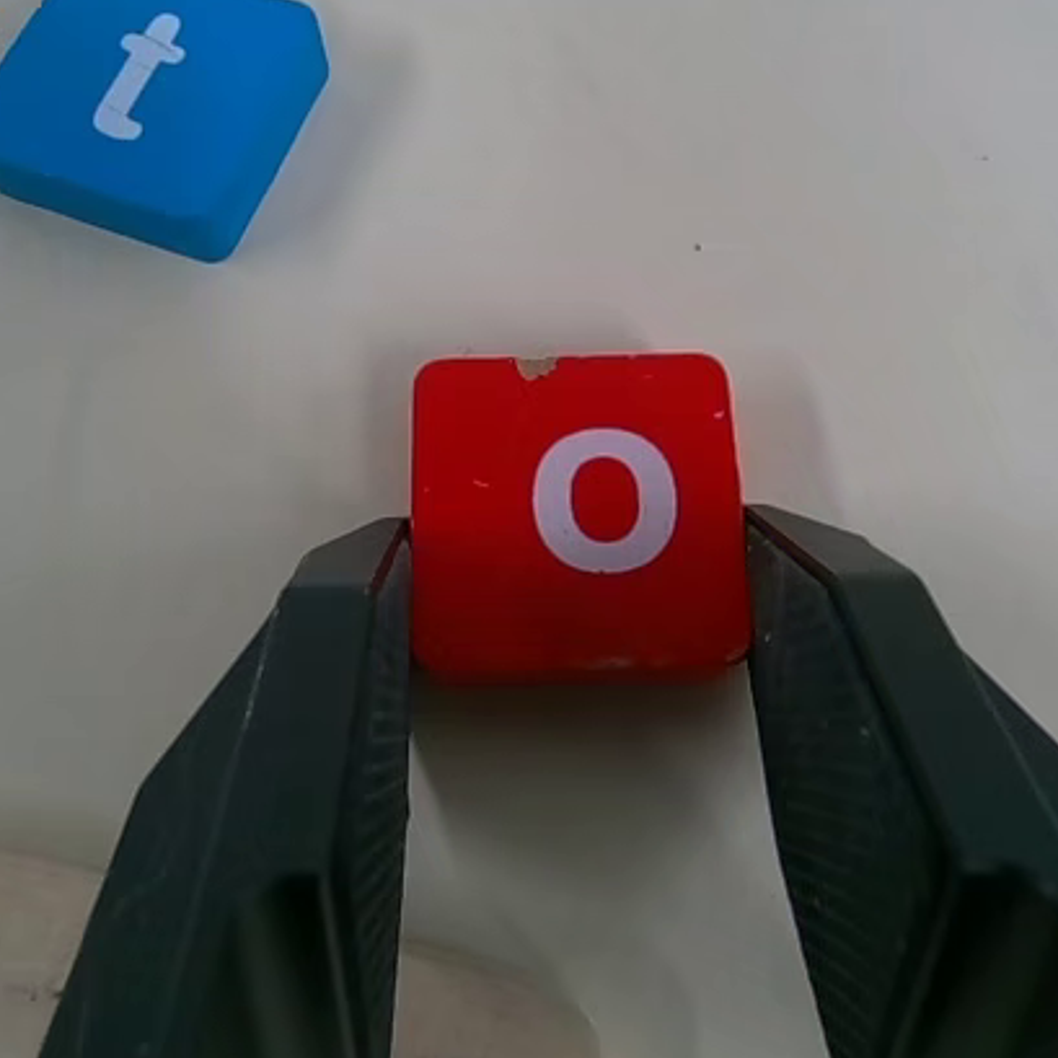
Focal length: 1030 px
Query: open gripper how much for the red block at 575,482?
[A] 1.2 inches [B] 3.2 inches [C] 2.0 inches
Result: [A] 1.2 inches
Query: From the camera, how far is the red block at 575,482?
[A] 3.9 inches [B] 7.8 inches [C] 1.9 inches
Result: [A] 3.9 inches
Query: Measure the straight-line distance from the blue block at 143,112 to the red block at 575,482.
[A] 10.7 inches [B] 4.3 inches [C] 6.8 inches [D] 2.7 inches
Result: [D] 2.7 inches
